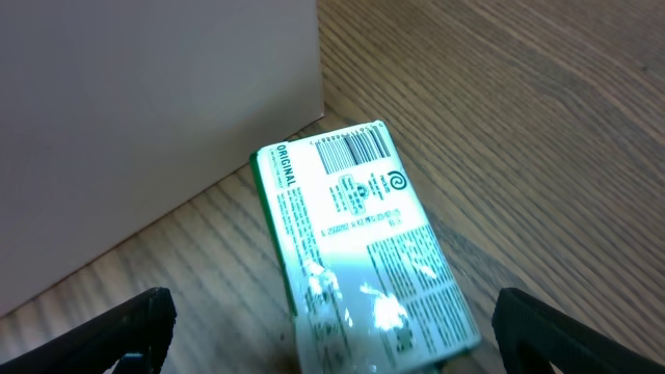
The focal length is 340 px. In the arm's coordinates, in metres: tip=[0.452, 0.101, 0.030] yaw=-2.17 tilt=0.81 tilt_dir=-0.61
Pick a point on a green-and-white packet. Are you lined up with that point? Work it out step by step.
Green-and-white packet: pixel (358, 250)
Where the gripper would land if lowered straight down: (328, 310)
Offset right in the image ≈ 0.010 m
Offset up in the image ≈ 0.019 m
Image right, in the arm's axes = (cos(yaw), sin(yaw)) = (cos(-2.17), sin(-2.17)) = (-0.564, -0.826)
Image up, in the arm's axes = (-sin(yaw), cos(yaw)) = (0.826, -0.564)
Move = offset right * image right + offset up * image up = 0.010 * (-0.564, -0.826) + 0.019 * (0.826, -0.564) = (0.010, -0.019) m
Goal = tip + move = (0.452, 0.101) + (0.010, -0.019) = (0.462, 0.082) m
Length of the move = sqrt(0.010^2 + (-0.019)^2) = 0.021 m
Lined up (within 0.02 m)? 0.021 >= 0.02, so no
